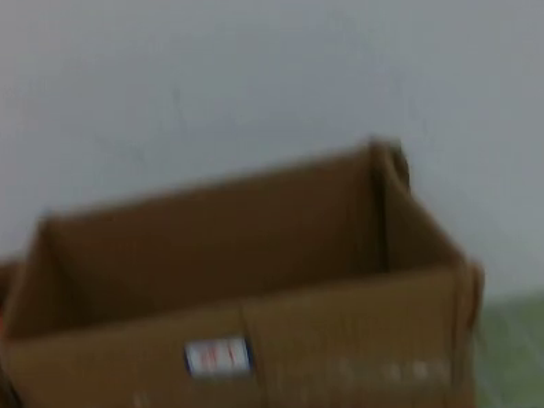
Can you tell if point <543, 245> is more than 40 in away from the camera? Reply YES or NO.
NO
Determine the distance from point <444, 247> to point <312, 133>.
7.5 in
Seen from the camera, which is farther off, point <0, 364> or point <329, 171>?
point <329, 171>
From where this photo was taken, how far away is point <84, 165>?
25.1 in
